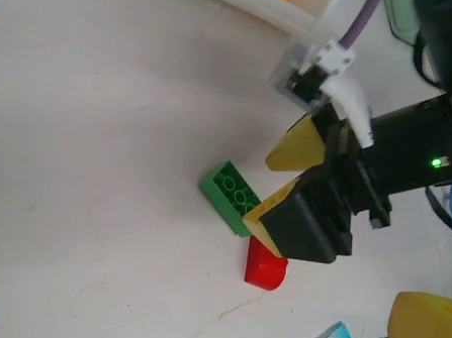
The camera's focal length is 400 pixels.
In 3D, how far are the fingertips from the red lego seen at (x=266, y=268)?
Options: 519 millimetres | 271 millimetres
271 millimetres
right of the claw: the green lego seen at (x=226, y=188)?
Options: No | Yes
Yes
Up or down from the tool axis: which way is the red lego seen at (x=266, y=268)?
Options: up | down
down
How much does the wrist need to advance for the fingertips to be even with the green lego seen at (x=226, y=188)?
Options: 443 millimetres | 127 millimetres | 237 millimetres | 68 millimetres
237 millimetres
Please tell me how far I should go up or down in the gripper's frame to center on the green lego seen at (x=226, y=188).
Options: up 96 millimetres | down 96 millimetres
down 96 millimetres
